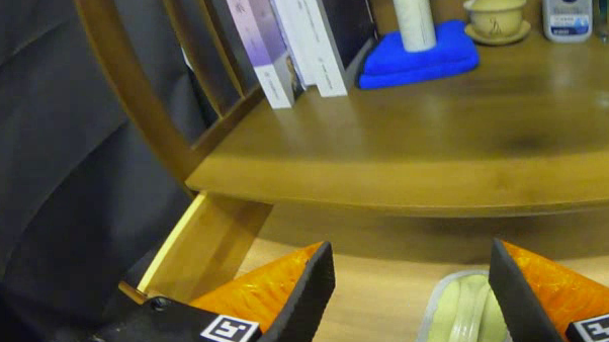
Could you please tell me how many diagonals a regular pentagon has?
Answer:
A regular pentagon has five diagonals.
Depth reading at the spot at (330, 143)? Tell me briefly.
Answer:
Around 30.5 centimeters.
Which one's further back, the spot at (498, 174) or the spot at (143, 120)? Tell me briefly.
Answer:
The spot at (143, 120) is the more distant one.
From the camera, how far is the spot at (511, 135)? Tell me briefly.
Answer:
The spot at (511, 135) sits about 21.6 centimeters away.
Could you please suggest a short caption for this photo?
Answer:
Gripper above an open wooden drawer
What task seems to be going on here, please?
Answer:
A gripper seems to be reaching toward an open wooden drawer with a pale yellow-green item inside.
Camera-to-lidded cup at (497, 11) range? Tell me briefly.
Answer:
Roughly 28.5 centimeters.
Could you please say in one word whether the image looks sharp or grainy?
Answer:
Grainy
